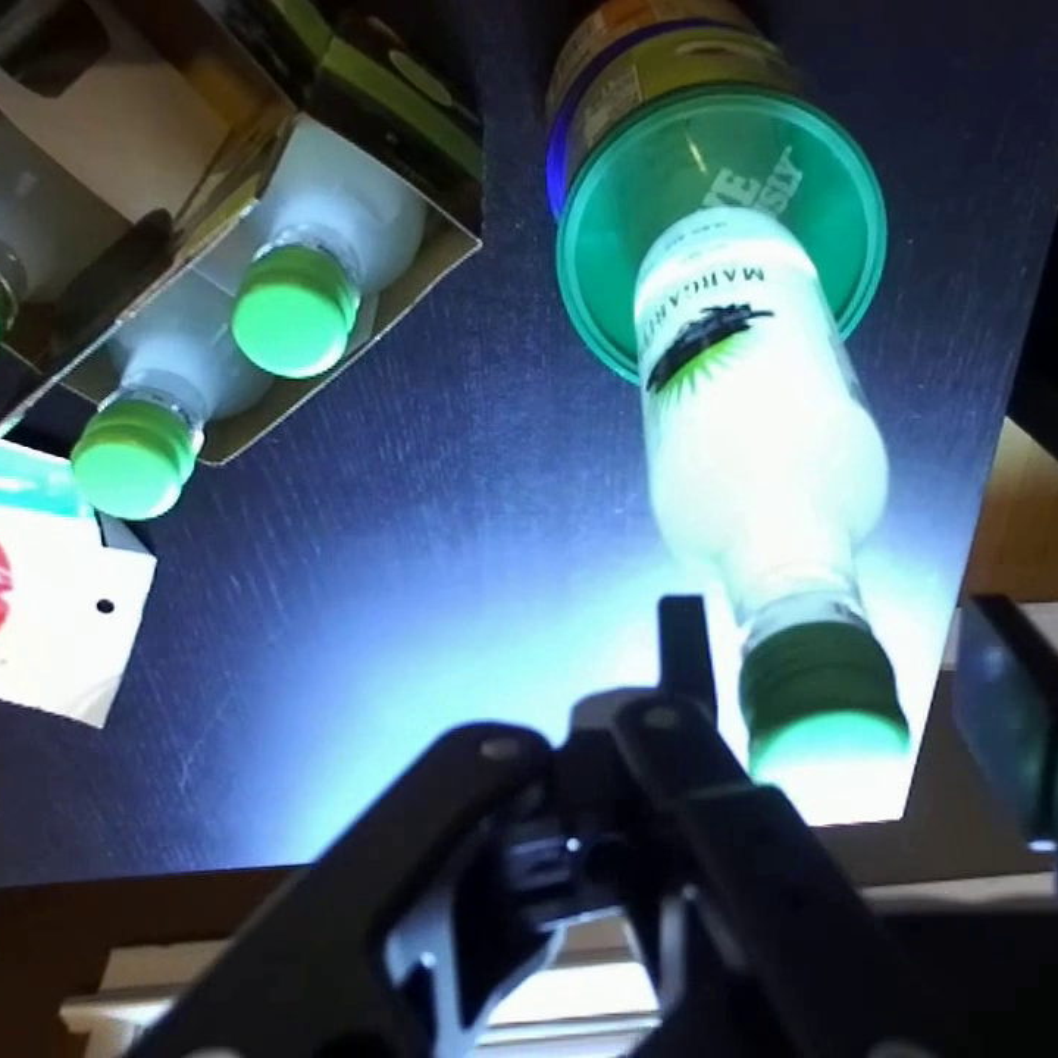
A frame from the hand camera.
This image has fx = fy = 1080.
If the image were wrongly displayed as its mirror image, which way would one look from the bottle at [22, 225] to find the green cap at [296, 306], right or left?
Left
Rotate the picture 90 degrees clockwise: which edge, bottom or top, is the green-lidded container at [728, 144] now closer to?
Bottom
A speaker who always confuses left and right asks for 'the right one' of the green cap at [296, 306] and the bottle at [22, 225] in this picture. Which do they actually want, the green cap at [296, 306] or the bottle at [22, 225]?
The bottle
